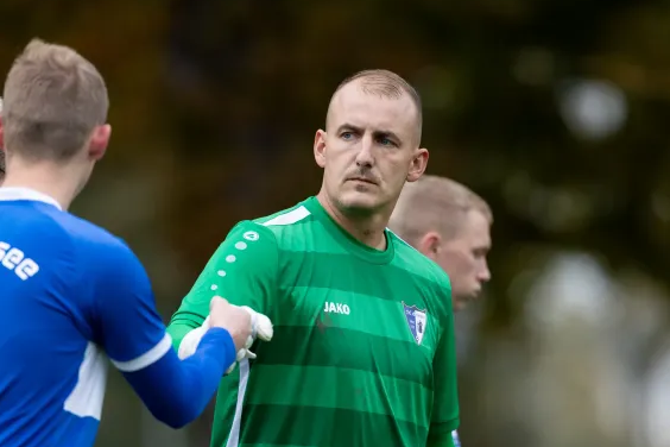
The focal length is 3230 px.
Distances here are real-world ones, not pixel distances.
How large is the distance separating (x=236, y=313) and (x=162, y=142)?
2702 cm

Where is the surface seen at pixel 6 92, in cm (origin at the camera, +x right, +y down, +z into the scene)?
(-105, -42, 1035)

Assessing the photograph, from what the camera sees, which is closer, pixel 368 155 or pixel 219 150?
pixel 368 155

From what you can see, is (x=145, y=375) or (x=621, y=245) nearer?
(x=145, y=375)

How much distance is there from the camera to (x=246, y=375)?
12603 mm

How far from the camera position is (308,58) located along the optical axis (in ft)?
125

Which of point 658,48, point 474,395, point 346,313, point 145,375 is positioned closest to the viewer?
point 145,375

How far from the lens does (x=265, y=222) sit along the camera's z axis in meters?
12.9

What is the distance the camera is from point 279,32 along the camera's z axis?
38.6m

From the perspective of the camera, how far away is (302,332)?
1260cm

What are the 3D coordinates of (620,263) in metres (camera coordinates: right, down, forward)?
(3.51, 0.49, 39.62)

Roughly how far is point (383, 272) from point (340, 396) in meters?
0.94

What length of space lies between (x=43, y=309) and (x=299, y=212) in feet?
11.6

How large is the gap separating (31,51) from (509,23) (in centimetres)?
2850

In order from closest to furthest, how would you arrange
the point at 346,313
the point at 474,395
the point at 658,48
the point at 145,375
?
the point at 145,375 < the point at 346,313 < the point at 658,48 < the point at 474,395

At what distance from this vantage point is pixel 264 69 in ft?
127

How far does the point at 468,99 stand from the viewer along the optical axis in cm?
3899

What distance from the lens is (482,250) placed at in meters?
18.0

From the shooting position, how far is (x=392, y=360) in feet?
42.6

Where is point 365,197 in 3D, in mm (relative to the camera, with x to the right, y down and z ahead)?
(123, -104, 13132)

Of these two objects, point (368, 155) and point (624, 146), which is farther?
point (624, 146)

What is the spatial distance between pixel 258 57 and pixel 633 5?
4549 millimetres

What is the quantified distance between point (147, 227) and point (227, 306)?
123 feet
